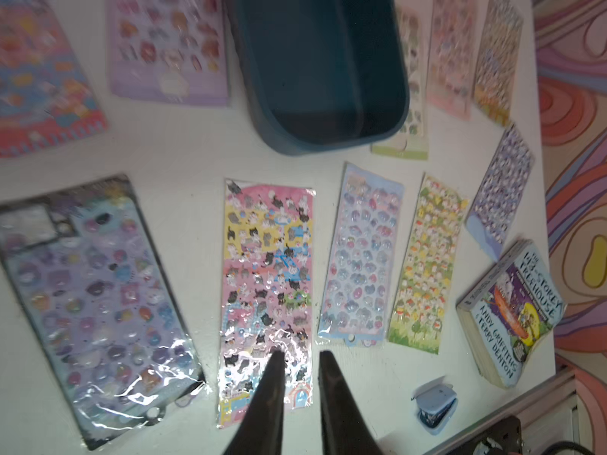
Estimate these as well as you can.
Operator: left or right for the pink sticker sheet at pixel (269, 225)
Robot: My answer: left.
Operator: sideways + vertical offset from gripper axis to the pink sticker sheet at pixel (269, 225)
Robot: Go 31 millimetres left and 33 millimetres down.
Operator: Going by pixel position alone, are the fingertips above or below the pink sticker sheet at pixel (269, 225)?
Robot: In the picture, the fingertips are below the pink sticker sheet at pixel (269, 225).
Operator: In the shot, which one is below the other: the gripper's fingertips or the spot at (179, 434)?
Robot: In the shot, the spot at (179, 434) is below the gripper's fingertips.
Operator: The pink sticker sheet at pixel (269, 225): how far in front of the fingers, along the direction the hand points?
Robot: 174 millimetres or so.
